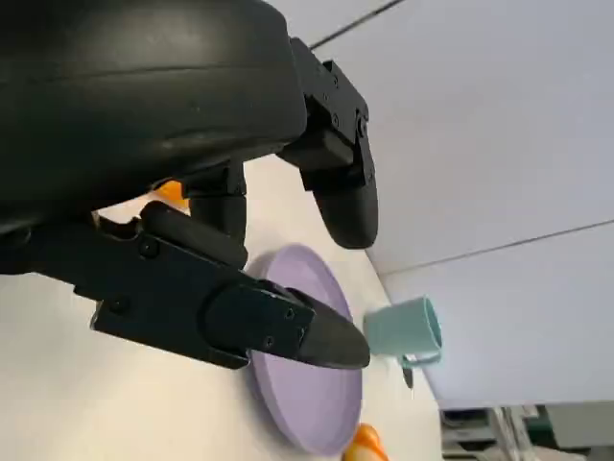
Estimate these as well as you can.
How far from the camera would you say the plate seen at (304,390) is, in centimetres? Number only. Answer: 36.4
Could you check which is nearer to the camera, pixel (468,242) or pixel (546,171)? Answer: pixel (546,171)
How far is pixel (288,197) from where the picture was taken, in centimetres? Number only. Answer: 47.1
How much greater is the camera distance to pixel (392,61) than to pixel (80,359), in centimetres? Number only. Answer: 31.8
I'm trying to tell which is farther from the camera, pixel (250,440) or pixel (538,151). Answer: pixel (538,151)
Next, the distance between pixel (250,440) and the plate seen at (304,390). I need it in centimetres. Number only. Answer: 8.4
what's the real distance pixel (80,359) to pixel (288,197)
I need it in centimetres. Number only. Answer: 31.0
